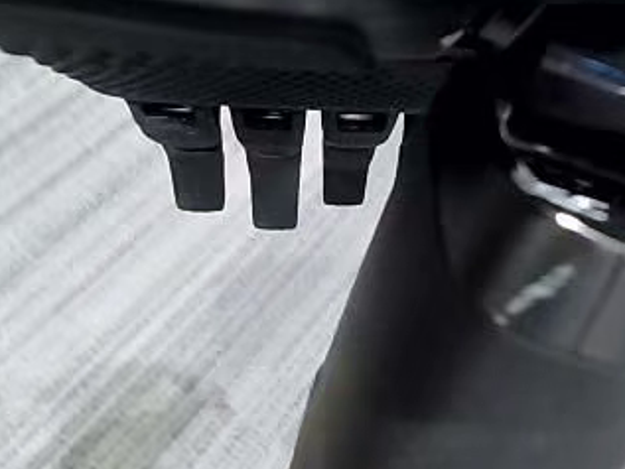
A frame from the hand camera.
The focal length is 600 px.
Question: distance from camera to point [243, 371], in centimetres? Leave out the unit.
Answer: 65.0

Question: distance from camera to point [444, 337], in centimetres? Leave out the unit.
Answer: 6.7

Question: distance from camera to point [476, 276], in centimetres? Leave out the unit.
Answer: 6.3

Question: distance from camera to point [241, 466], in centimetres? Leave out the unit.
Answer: 62.5

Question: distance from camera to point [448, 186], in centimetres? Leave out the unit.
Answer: 6.4

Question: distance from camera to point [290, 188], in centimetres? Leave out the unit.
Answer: 20.5

